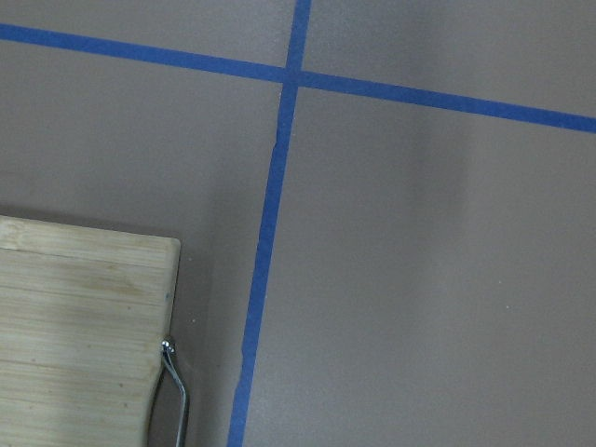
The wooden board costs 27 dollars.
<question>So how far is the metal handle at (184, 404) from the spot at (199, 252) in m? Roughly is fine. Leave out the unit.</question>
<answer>0.10</answer>
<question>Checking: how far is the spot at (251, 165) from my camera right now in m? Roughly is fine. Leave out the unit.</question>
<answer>0.29</answer>
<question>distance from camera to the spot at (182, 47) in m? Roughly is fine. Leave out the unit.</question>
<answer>0.29</answer>
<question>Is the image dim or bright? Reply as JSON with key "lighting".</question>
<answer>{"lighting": "dim"}</answer>
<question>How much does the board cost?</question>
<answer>27 dollars</answer>
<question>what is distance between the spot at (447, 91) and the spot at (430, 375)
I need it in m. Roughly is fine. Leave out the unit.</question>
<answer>0.19</answer>
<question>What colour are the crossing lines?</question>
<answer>blue</answer>
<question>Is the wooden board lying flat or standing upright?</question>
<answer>lying flat</answer>
